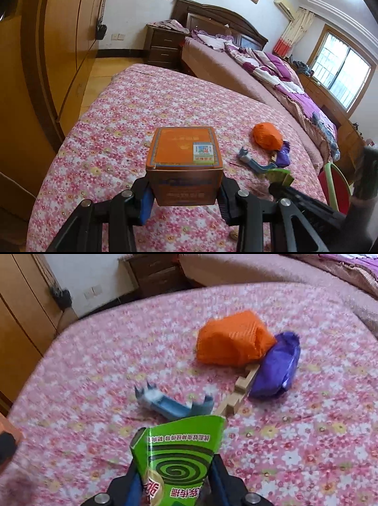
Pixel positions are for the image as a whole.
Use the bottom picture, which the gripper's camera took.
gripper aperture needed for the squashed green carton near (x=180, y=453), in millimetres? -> 45 mm
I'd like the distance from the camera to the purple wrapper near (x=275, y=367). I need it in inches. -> 5.9 in
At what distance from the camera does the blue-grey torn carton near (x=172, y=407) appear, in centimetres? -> 16.2 cm
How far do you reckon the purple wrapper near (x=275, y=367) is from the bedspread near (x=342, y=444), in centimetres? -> 8.2 cm
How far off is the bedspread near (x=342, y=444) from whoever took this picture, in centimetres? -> 11.4 cm
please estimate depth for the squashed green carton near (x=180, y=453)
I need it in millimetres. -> 110 mm
